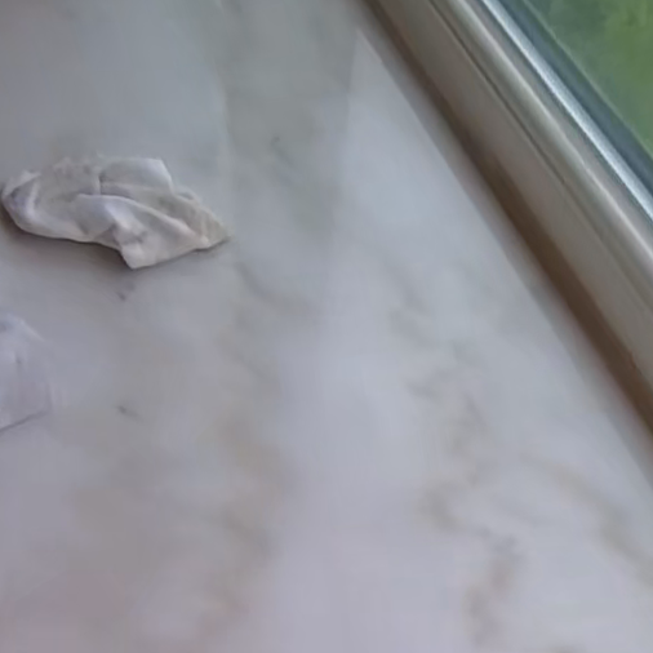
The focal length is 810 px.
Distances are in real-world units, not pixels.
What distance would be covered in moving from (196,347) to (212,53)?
0.30 metres

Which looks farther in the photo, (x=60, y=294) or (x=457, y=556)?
(x=60, y=294)

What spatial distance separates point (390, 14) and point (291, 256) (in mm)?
285

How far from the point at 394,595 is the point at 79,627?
0.604ft

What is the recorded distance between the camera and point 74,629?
17.74 inches

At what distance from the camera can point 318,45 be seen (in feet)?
2.43

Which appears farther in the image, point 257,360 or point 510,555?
point 257,360

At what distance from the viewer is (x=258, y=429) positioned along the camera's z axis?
52.6 cm

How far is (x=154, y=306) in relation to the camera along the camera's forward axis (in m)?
0.56

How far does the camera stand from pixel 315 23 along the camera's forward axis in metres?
0.76

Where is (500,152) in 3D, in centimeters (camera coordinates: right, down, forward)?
(13.8, -13.9, 66.0)

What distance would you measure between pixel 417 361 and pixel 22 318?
0.903ft

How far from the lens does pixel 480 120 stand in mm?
671

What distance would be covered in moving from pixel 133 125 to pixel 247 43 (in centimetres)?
15.1

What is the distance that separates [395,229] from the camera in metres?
0.63

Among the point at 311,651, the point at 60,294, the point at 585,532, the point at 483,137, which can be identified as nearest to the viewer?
the point at 311,651

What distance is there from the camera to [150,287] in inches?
22.44

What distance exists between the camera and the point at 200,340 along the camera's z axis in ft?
1.82

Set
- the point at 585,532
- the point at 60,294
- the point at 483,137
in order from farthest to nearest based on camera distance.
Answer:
the point at 483,137 > the point at 60,294 > the point at 585,532

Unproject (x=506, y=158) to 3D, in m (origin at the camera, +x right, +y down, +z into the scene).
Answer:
(0.142, -0.133, 0.655)

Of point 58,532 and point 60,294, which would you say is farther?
point 60,294

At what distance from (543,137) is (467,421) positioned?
0.23 metres

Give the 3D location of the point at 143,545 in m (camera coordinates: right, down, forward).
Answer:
(-0.111, 0.133, 0.480)
